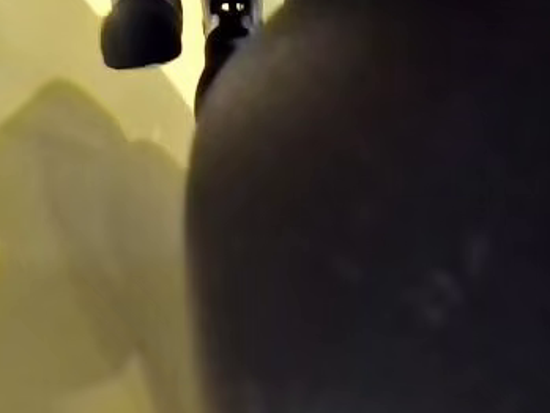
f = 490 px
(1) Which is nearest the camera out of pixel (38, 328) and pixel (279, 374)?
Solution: Pixel (279, 374) is nearer.
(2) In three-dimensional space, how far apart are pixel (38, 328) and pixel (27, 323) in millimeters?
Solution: About 3 millimeters apart.
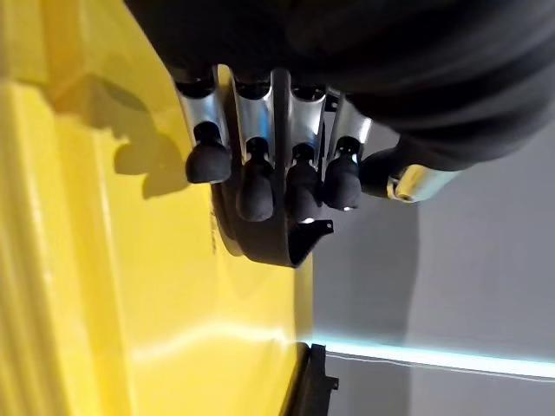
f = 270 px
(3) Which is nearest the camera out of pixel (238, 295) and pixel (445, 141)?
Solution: Pixel (445, 141) is nearer.
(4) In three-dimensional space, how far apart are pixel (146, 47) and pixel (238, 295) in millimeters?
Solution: About 200 millimeters apart.
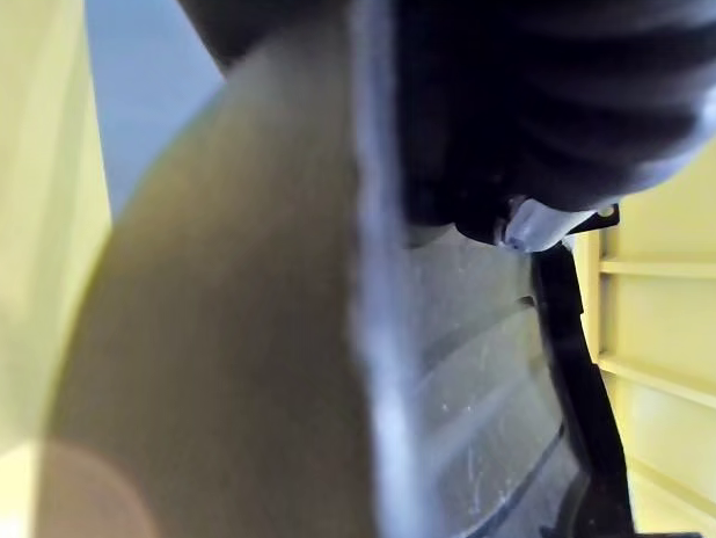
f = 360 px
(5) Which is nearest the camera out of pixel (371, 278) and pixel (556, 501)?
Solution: Pixel (371, 278) is nearer.
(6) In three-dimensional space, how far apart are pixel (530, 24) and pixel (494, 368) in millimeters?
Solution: About 103 millimeters apart.
